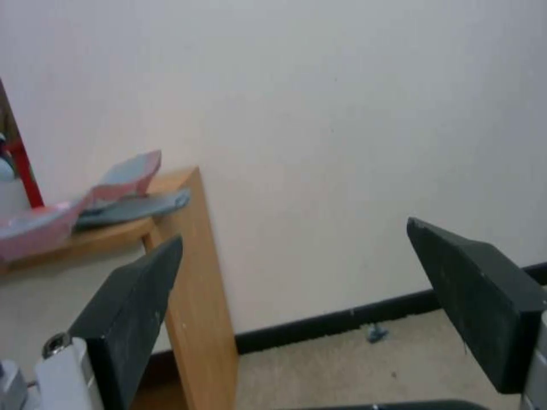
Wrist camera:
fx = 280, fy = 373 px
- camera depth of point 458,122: 70.9 cm
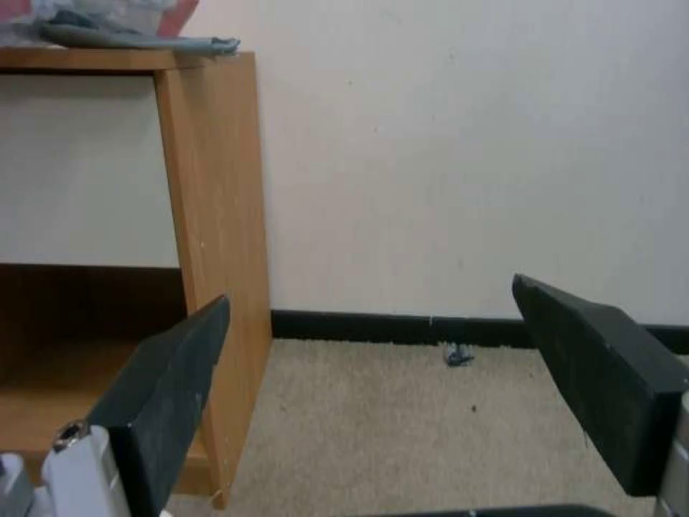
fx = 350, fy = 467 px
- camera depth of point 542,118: 64.3 cm
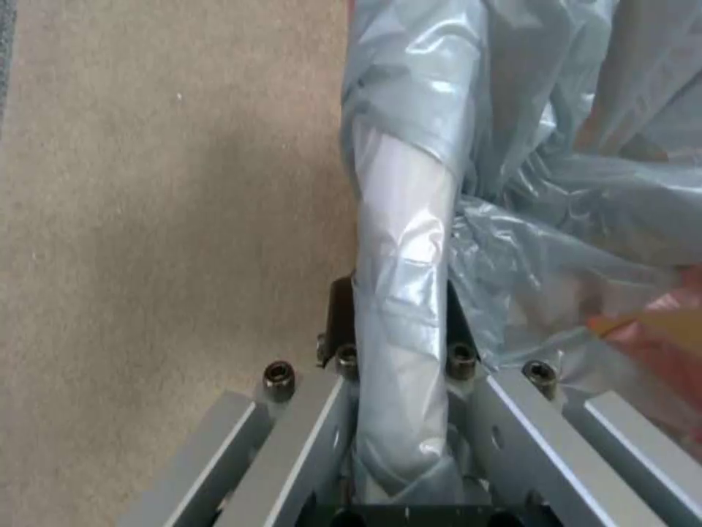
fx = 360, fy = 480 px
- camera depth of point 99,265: 29.1 cm
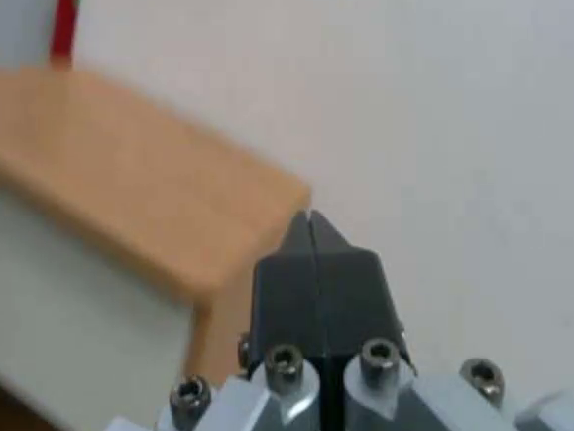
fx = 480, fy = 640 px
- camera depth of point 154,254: 37.0 cm
